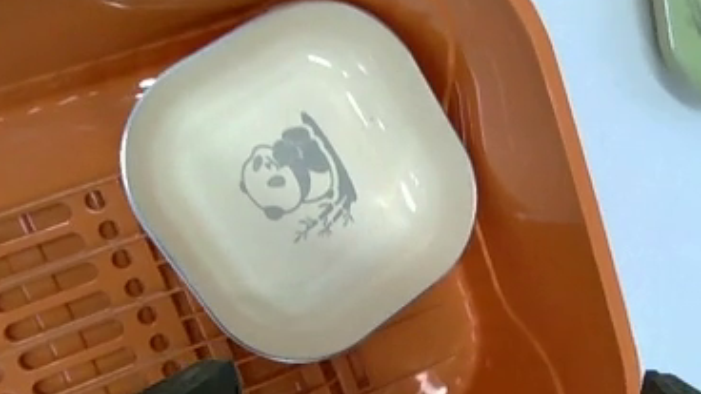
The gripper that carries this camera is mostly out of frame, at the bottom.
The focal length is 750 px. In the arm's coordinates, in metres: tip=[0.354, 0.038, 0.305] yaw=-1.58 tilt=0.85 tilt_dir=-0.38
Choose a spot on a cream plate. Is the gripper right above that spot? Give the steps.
Cream plate: pixel (296, 166)
Going straight down, the gripper lands at: (277, 287)
Offset right in the picture ≈ 0.011 m
Offset up in the picture ≈ 0.055 m
Picture right, in the arm's axes = (cos(yaw), sin(yaw)) = (cos(-1.58), sin(-1.58)) = (-0.009, -1.000)
Picture up, in the arm's axes = (-sin(yaw), cos(yaw)) = (1.000, -0.009)
Move = offset right × picture right + offset up × picture up = 0.011 × (-0.009, -1.000) + 0.055 × (1.000, -0.009) = (0.055, -0.011) m
New position = tip + move = (0.354, 0.038) + (0.055, -0.011) = (0.409, 0.027) m
Distance to move = √(0.055² + (-0.011)²) = 0.056 m
Lined up (within 0.02 m)? 0.056 ≥ 0.02, so no
